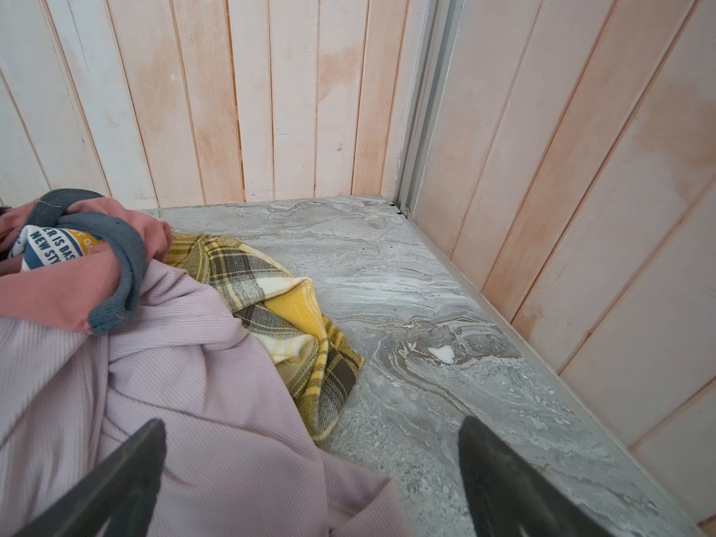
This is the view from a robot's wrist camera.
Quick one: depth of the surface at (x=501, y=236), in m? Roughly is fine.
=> 0.40 m
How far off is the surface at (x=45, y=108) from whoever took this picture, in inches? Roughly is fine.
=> 13 in
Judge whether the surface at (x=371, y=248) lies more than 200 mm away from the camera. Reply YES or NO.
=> YES
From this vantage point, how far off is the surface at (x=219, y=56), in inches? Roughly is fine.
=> 15 in
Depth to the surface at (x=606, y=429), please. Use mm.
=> 311 mm
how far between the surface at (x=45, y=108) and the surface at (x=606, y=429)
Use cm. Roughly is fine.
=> 71 cm
